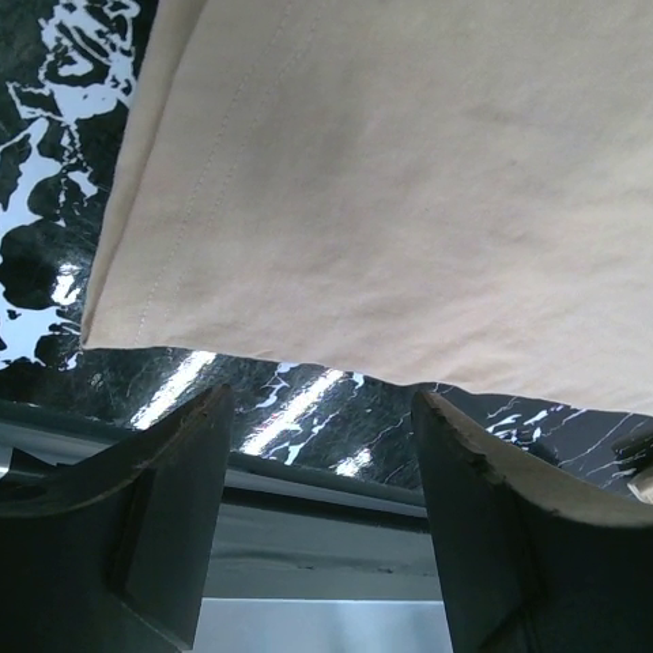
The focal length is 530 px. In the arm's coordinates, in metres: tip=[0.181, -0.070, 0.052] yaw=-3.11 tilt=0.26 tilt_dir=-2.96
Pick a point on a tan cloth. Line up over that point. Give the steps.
Tan cloth: pixel (484, 196)
Going straight down, the gripper lands at: (290, 294)
Error right in the image ≈ 0.063 m
Error up in the image ≈ 0.030 m
Image right, in the arm's axes = (cos(yaw), sin(yaw)) = (cos(-3.11), sin(-3.11)) = (-1.000, -0.032)
Image up, in the arm's axes = (-sin(yaw), cos(yaw)) = (0.032, -1.000)
Move = error right · image right + error up · image up = 0.063 · (-1.000, -0.032) + 0.030 · (0.032, -1.000) = (-0.062, -0.032) m
Goal = tip + move = (0.181, -0.070) + (-0.062, -0.032) = (0.119, -0.102) m
Length of the move = √((-0.062)² + (-0.032)²) = 0.070 m
Lined up before moving (within 0.02 m)? 0.070 ≥ 0.02, so no
